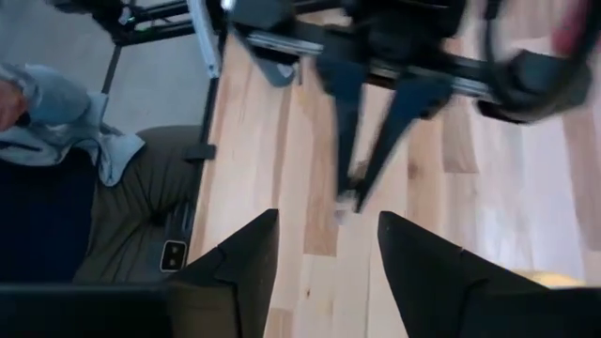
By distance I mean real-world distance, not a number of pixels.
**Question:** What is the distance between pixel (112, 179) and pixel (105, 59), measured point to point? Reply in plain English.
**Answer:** I get 166.1 cm.

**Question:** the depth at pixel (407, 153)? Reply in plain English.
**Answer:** The depth is 40.8 cm.

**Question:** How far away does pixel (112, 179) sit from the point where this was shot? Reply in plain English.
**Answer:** It's about 79.1 cm away.

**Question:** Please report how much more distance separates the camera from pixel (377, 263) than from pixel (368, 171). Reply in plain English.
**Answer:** Roughly 21.4 cm.

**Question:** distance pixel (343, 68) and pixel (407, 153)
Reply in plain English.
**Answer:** ~28.1 cm

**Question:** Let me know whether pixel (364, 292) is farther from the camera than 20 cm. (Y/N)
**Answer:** Y

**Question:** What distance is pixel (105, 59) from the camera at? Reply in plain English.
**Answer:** The camera is 202.4 cm from pixel (105, 59).

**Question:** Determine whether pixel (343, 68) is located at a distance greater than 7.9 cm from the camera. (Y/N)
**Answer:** Y

